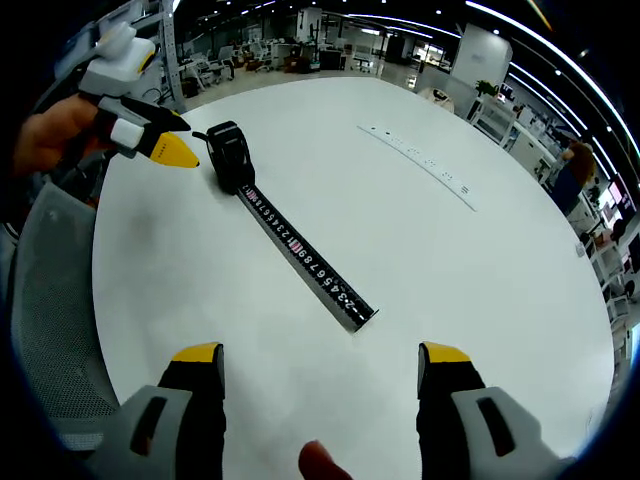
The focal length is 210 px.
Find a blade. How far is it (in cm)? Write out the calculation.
Pixel: (304, 260)
Edges: (292, 266), (312, 246)
Apparent size = sqrt((312 - 292)^2 + (266 - 246)^2) = 28 px
Physical size: about 2.8 cm
Distance = focal length * physical size / apparent size = 210 * 2.8 / 28 = 21.0 cm
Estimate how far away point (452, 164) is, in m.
0.369
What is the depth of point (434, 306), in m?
0.201
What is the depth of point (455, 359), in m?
0.082
